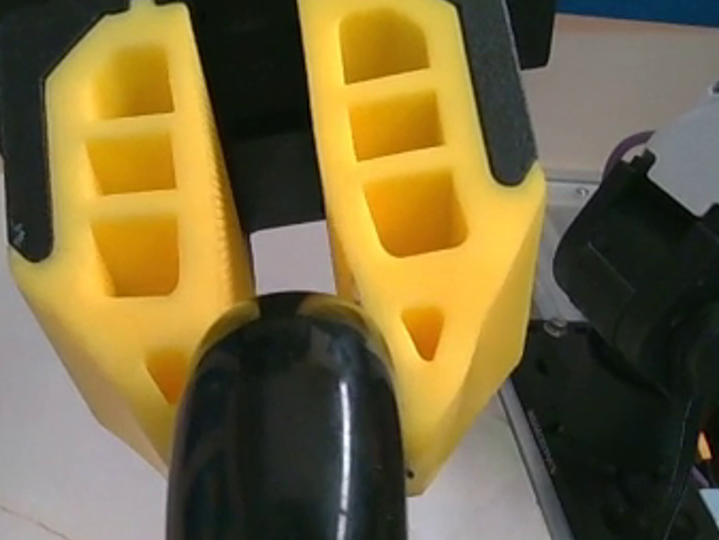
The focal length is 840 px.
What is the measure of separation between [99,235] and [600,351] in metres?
0.349

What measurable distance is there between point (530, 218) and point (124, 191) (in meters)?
0.051

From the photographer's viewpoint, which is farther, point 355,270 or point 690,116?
point 690,116

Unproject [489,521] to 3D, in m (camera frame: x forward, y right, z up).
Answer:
(0.400, 0.062, -0.121)

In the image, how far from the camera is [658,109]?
70.7 centimetres

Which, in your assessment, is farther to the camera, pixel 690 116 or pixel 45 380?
pixel 45 380

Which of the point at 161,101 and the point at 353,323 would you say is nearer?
the point at 353,323

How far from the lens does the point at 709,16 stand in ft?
2.194

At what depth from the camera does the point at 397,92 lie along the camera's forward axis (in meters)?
0.105

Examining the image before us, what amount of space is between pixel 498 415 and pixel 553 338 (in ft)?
0.235

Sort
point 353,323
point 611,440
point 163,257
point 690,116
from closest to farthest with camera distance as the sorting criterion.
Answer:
point 353,323, point 163,257, point 690,116, point 611,440

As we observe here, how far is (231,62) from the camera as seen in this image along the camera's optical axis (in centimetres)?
14.2

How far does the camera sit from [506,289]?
99mm

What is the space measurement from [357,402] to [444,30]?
2.21 inches

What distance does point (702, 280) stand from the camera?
34.7 centimetres

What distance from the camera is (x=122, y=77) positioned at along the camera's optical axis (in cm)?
11.1

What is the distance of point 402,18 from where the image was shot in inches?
4.33

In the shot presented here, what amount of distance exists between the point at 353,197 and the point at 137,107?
0.116 ft

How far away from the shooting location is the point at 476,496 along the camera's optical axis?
0.413 metres

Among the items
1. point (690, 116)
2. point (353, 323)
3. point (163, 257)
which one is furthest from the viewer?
point (690, 116)

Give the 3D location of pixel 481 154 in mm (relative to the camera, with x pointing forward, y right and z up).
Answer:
(102, 14, 13)

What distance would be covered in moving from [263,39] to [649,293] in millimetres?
260

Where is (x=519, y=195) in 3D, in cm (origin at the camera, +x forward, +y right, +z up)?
(10.0, 1.8, 0.8)
